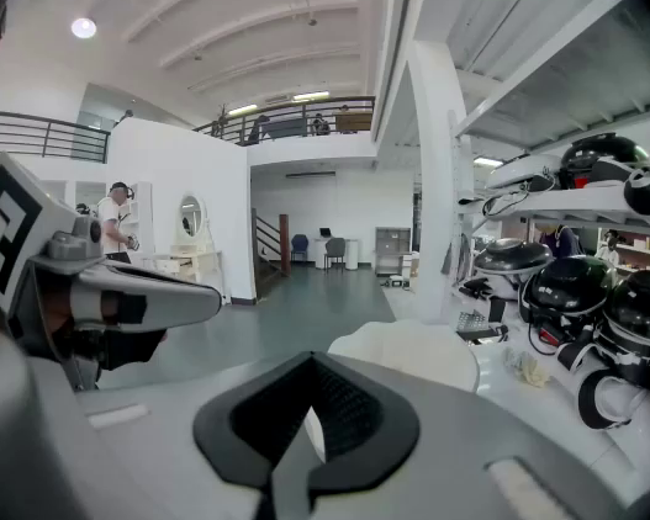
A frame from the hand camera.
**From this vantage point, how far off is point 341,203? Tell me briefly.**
From the lens, point 341,203 is about 4.37 metres away.

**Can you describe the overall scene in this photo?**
A wide-angle view shows a large, mostly white indoor space with a grey-green floor and an upper level behind dark railings. Shelves on the right hold shiny black-and-white equipment, while a person in a white top stands on the left. Grey and black gripper parts fill the foreground.

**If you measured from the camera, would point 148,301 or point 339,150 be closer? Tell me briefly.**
Comparing how far point 148,301 and point 339,150 are from the camera, the nearer is point 148,301.

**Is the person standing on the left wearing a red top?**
No, it's white.

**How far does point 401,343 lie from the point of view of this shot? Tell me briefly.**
The camera sees point 401,343 at a depth of 0.97 metres.

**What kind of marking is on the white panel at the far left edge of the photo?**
It has a blocky black-and-white pattern, like a square printed marker.

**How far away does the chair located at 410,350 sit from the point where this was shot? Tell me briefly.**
Along the camera's viewing axis, the chair located at 410,350 is 0.92 metres out.

